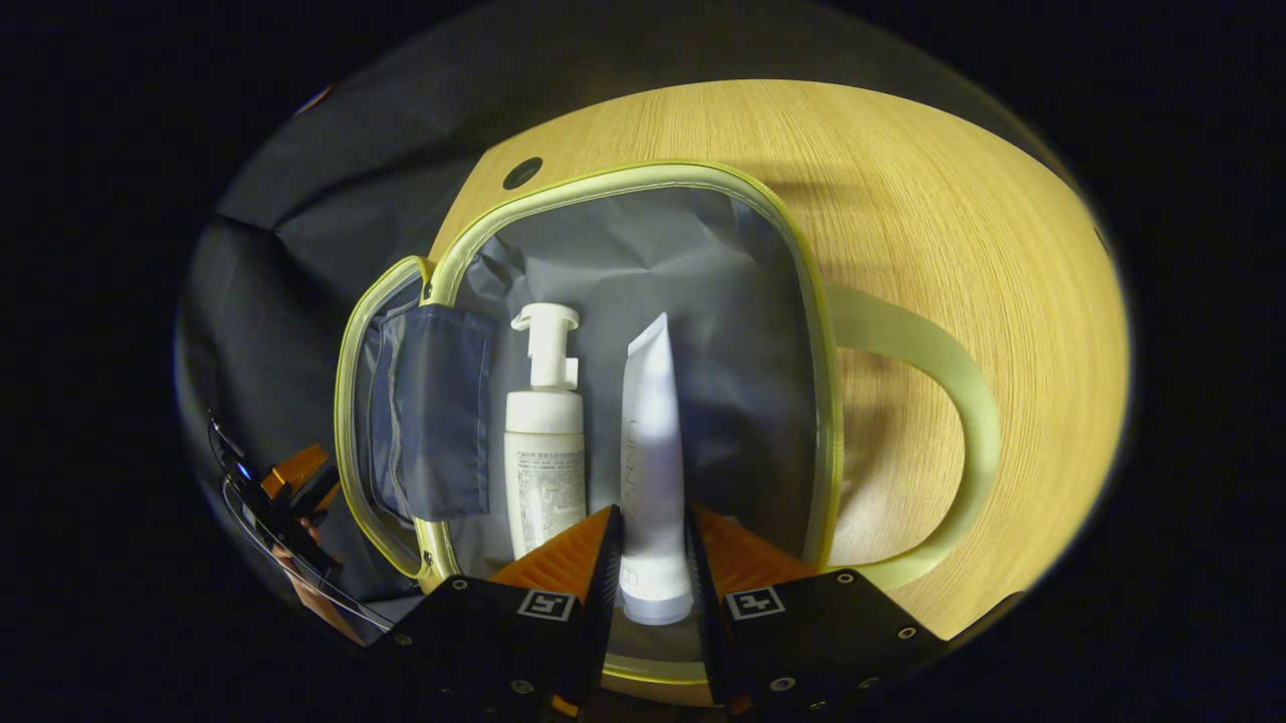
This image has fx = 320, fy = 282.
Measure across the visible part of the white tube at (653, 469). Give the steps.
Physical size: about 2.5 cm
Edges: (621, 472), (682, 467)
Apparent size = sqrt((682 - 621)^2 + (472 - 467)^2) = 61 px
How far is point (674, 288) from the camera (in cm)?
17.6
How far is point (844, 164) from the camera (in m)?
0.143
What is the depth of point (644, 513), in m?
0.117
